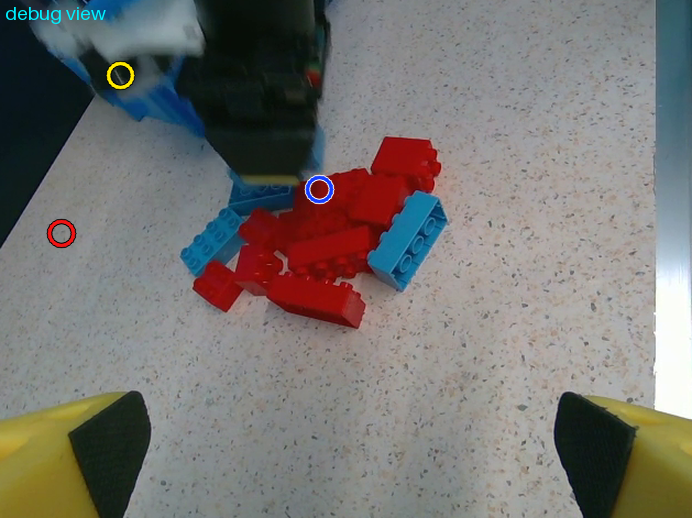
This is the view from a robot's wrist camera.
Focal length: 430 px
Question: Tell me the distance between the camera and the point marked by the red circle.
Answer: About 51.2 centimetres.

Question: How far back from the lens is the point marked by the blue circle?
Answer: About 35.2 centimetres.

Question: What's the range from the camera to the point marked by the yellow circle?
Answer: About 22.1 centimetres.

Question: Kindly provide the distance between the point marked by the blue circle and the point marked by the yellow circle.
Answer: About 16.7 centimetres.

